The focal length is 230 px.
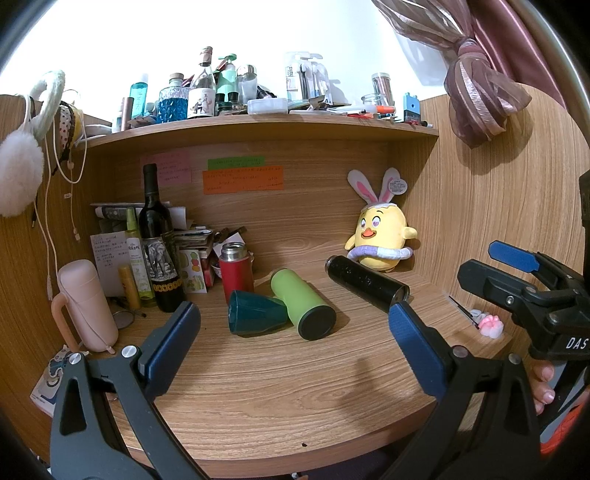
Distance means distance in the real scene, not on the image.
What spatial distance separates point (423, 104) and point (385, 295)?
0.459 meters

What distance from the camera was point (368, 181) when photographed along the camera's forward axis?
23.29 inches

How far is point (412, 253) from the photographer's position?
1.837ft

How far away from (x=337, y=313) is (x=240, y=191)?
1.233 feet

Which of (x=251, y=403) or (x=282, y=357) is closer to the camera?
(x=251, y=403)

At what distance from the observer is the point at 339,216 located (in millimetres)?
644

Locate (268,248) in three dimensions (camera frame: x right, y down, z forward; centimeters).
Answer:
(-7.5, 2.4, 62.0)

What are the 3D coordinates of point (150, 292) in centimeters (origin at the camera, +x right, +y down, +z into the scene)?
(-31.0, 11.3, 40.4)

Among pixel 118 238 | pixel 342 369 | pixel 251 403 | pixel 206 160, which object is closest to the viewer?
pixel 251 403

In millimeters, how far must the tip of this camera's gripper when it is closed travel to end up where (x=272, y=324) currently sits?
245

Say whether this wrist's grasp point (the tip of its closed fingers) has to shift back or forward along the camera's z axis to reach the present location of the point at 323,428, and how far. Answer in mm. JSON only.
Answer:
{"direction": "forward", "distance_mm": 55}

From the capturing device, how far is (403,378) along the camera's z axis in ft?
0.792

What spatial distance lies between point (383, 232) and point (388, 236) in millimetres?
17

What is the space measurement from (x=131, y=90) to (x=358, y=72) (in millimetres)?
635

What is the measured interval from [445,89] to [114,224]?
28.08 inches

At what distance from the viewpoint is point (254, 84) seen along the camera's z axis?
1.327 ft

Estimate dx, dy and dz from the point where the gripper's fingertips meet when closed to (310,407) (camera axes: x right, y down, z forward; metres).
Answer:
(0.018, 0.166, 0.085)

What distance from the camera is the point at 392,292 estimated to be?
0.369m

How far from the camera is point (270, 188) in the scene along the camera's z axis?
0.577 m

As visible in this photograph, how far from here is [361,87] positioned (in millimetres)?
561

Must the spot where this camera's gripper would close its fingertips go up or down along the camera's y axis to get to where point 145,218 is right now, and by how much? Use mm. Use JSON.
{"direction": "up", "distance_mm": 73}

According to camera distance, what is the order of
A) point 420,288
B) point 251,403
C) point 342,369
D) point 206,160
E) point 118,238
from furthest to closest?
point 206,160
point 420,288
point 118,238
point 342,369
point 251,403

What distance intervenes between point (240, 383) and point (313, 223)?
0.463m

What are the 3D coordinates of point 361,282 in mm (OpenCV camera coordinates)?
(131, 85, 434)

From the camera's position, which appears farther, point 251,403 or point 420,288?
point 420,288

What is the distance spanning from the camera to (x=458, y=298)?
396mm

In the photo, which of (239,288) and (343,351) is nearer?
(343,351)
